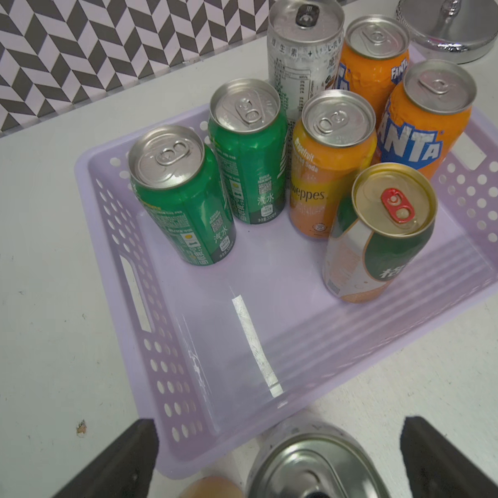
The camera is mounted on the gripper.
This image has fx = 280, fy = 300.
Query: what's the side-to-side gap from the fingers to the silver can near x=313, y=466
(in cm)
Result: 1.8 centimetres right
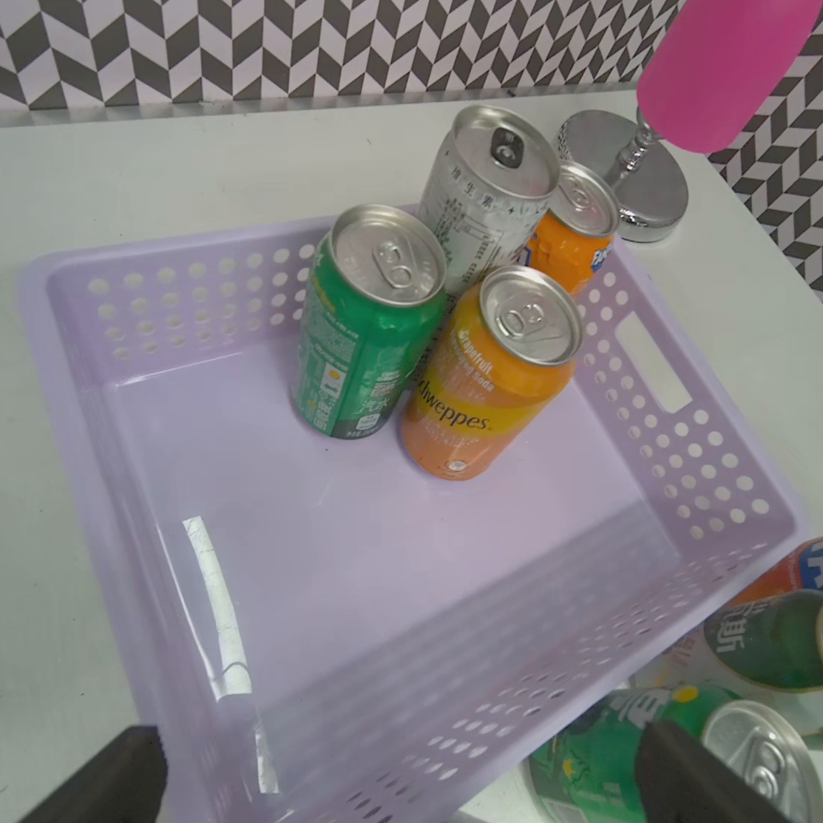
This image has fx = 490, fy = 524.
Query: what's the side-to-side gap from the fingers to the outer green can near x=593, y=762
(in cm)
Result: 9.3 centimetres right
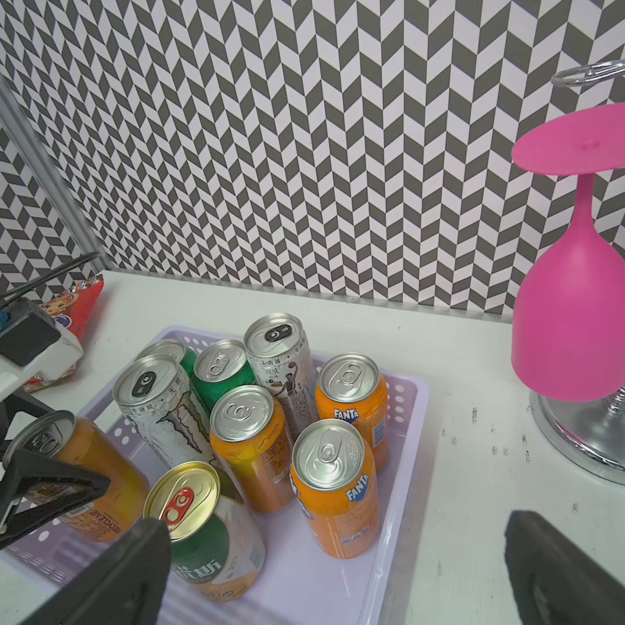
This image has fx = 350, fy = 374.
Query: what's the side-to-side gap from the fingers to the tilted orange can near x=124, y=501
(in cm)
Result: 16.6 centimetres left
